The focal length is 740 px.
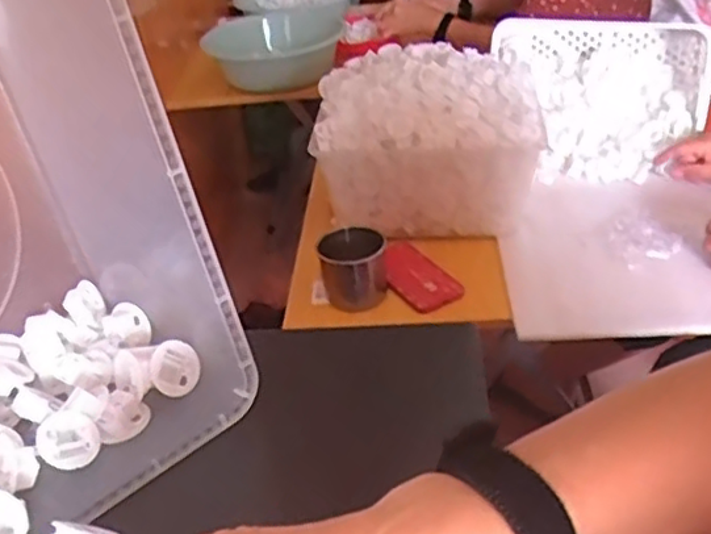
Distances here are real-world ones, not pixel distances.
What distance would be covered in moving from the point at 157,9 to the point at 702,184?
144.9cm

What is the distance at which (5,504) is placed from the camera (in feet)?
1.213

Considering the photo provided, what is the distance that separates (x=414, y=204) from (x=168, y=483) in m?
0.635

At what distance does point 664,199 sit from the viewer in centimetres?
103.9

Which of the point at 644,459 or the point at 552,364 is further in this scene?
the point at 552,364

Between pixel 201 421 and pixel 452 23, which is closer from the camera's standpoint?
pixel 201 421

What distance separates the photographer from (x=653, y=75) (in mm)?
1131

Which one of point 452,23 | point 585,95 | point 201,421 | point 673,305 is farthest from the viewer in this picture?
point 452,23

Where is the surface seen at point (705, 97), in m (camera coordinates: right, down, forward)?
(0.504, -0.244, 1.074)

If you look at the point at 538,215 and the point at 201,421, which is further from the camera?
the point at 538,215

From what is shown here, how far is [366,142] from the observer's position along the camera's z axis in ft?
3.043

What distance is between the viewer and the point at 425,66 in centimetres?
96.9

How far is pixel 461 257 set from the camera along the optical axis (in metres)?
0.959

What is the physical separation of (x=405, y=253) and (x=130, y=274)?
1.729ft

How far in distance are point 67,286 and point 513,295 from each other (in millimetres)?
541

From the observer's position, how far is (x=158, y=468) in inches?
15.88

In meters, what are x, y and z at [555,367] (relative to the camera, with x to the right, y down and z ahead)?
(0.348, 0.175, 1.296)

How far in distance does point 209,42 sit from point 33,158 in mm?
1149

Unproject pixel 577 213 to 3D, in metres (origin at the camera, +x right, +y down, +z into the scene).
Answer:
(0.305, -0.073, 1.020)

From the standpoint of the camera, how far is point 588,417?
268 millimetres

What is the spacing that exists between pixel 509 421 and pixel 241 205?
3.351 feet

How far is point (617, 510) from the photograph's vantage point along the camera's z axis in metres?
0.241

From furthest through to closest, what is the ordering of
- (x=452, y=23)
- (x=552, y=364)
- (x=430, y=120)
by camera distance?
1. (x=452, y=23)
2. (x=552, y=364)
3. (x=430, y=120)
